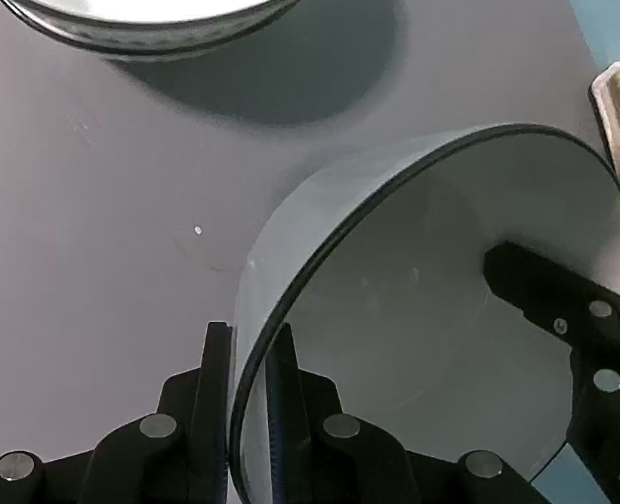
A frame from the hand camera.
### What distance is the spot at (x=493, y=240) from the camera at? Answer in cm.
14.4

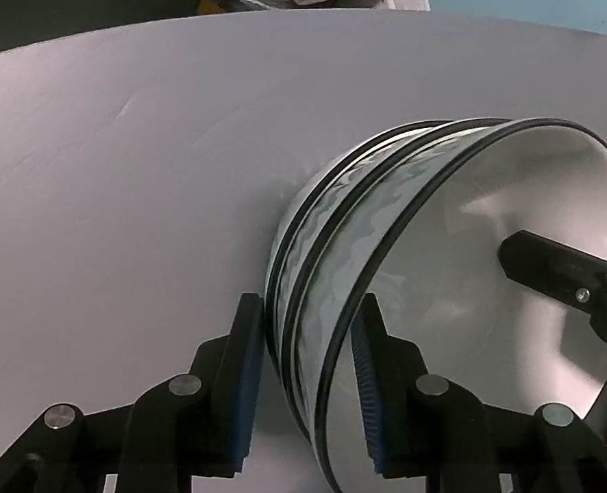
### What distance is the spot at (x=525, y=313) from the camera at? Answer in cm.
14.3

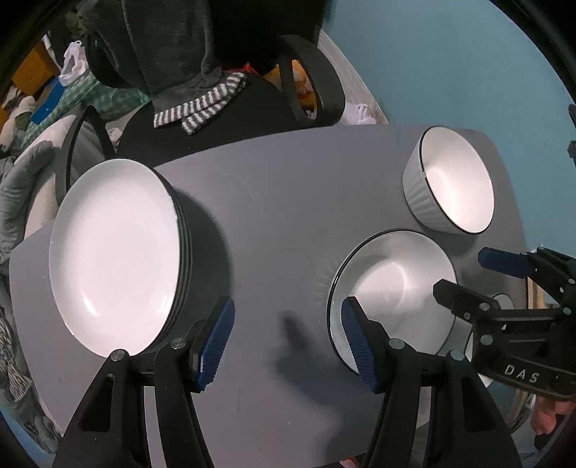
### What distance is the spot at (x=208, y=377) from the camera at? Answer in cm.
6.8

